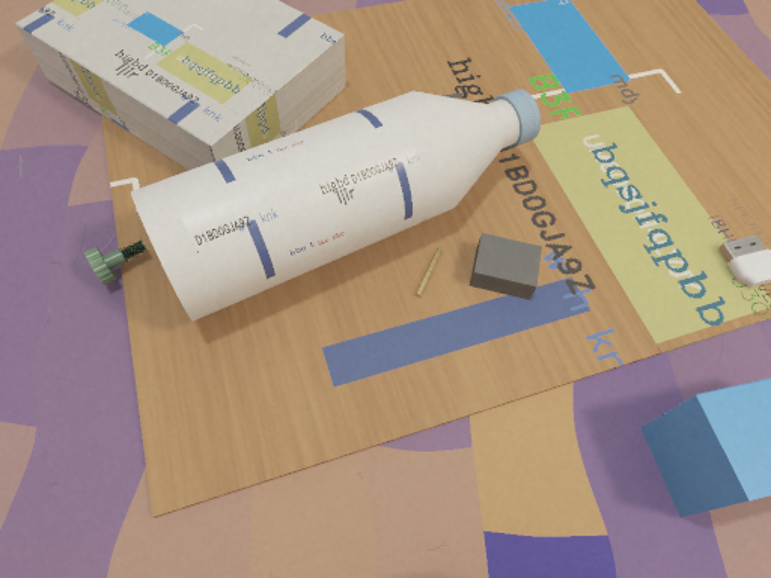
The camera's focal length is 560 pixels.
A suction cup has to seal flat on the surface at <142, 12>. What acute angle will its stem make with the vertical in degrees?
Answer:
0
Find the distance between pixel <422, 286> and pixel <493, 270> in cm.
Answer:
3.8
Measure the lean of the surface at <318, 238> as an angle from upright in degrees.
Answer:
20
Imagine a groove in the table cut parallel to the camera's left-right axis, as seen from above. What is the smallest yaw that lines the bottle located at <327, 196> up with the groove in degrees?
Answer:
29
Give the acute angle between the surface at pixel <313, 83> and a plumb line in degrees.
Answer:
0
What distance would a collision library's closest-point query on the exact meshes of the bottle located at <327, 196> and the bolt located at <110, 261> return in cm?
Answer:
0.7
